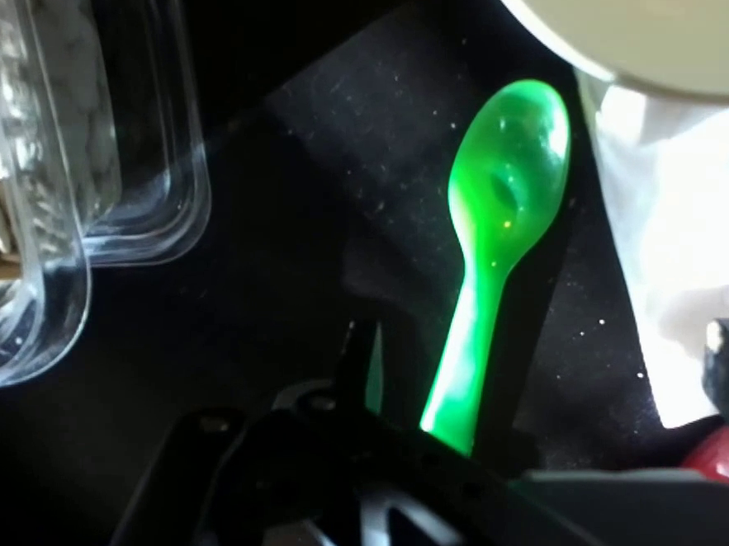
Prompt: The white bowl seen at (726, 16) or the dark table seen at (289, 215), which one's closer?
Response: the white bowl

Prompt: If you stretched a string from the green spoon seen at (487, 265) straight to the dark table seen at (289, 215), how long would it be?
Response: 6.6 centimeters

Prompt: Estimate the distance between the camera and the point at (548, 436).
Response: 21.2 centimeters

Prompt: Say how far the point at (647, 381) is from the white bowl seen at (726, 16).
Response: 12.2 centimeters

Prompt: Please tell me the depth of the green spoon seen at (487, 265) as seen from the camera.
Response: 17.6 centimeters

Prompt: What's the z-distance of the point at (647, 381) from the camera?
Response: 19.8 centimeters

